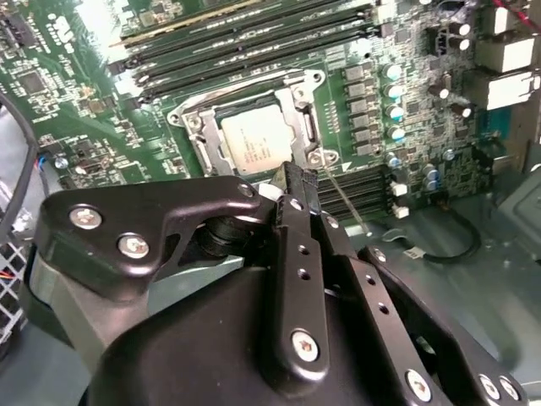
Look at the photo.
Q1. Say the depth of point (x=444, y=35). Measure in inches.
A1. ~7.5 in

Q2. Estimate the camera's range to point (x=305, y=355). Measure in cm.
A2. ~6.2 cm

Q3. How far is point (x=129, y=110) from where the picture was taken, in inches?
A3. ~8.4 in

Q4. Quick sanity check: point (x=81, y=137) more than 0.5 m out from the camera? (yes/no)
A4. No

